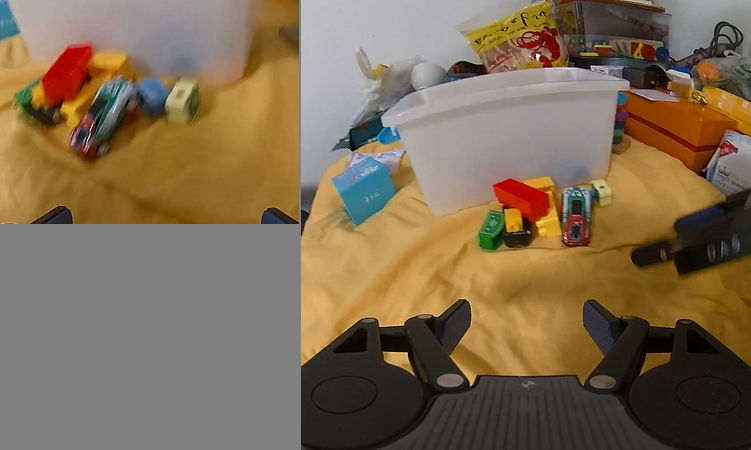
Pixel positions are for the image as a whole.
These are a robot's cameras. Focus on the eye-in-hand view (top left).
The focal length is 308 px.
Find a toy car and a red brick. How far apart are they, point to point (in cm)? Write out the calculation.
Toy car: pixel (106, 113), depth ≈ 21.2 cm
Red brick: pixel (67, 73), depth ≈ 22.9 cm
Offset in the image plane ≈ 4.9 cm
Depth offset = 22.9 − 21.2 = 1.7 cm
Total distance = √(offset in the image plane² + depth offset²) = √(4.9² + 1.7²) = 5.2 cm
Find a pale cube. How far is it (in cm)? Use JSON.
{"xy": [183, 101], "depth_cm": 22.0}
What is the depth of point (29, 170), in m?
0.215
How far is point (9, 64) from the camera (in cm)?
32.4
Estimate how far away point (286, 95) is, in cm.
23.4
